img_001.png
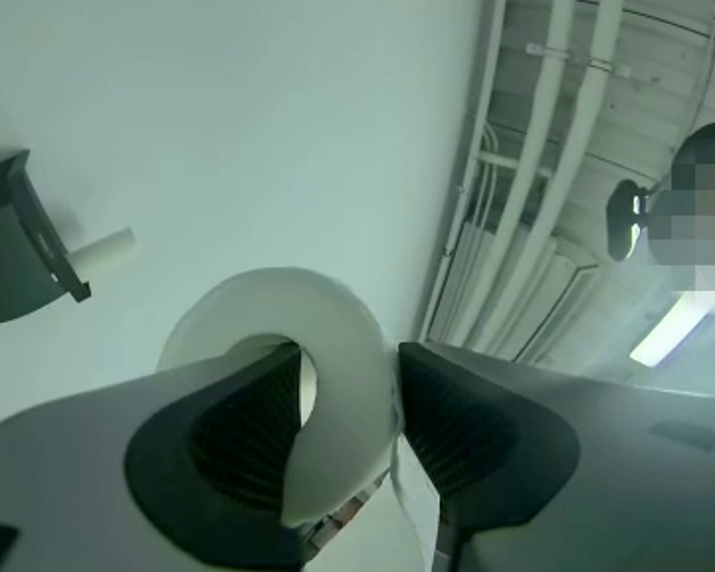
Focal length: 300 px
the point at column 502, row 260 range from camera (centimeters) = 163.1
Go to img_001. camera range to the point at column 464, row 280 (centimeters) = 194.6
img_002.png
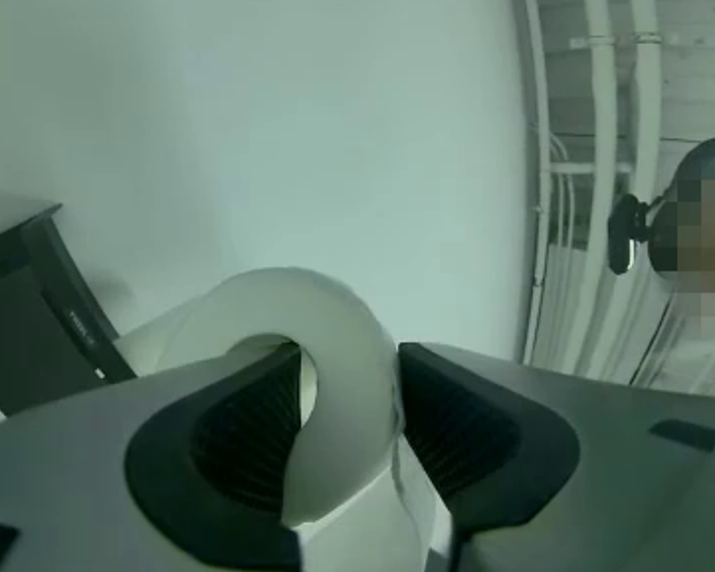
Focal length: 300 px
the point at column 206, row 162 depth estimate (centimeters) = 30.1
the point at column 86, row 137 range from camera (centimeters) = 20.1
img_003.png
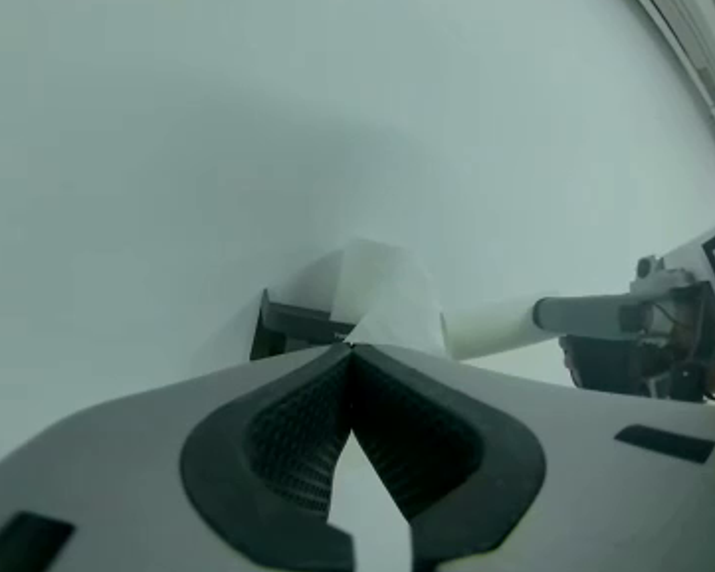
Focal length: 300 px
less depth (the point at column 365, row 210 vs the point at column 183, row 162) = point at column 183, row 162
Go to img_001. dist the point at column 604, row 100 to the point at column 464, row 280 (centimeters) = 132.8
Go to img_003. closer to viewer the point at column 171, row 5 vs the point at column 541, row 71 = point at column 171, row 5
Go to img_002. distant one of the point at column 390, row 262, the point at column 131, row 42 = point at column 390, row 262
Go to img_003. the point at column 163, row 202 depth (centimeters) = 30.7
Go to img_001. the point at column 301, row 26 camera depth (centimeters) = 40.5
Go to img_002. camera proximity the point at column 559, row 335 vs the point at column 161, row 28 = point at column 161, row 28
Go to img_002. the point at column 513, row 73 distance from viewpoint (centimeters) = 90.0
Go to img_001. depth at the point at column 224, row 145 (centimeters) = 44.3
